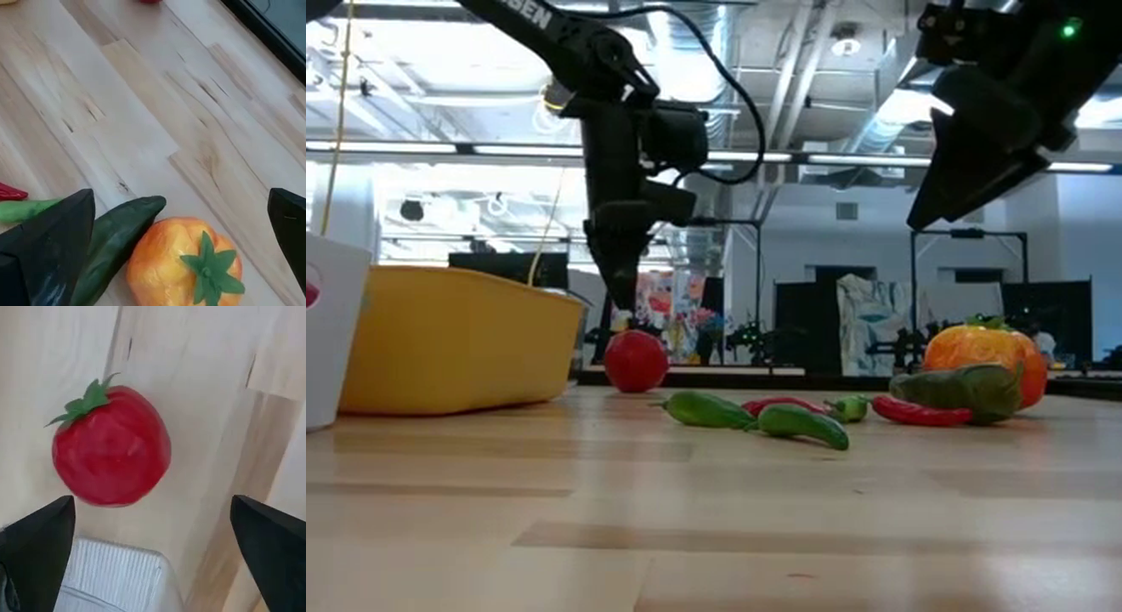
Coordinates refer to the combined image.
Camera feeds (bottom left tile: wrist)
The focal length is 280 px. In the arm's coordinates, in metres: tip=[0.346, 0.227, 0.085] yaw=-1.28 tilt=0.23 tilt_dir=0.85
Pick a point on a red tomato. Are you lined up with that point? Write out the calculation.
Red tomato: pixel (109, 446)
Where the gripper would land: (156, 487)
Error right in the image ≈ -0.021 m
Error up in the image ≈ 0.023 m
Image right, in the arm's axes = (cos(yaw), sin(yaw)) = (cos(-1.28), sin(-1.28)) = (0.287, -0.958)
Image up, in the arm's axes = (-sin(yaw), cos(yaw)) = (0.958, 0.287)
Move = error right × image right + error up × image up = -0.021 × (0.287, -0.958) + 0.023 × (0.958, 0.287) = (0.016, 0.027) m
New position = tip + move = (0.346, 0.227) + (0.016, 0.027) = (0.362, 0.254) m
Length of the move = √(0.016² + 0.027²) = 0.031 m
Lined up (within 0.02 m)? 0.031 ≥ 0.02, so no
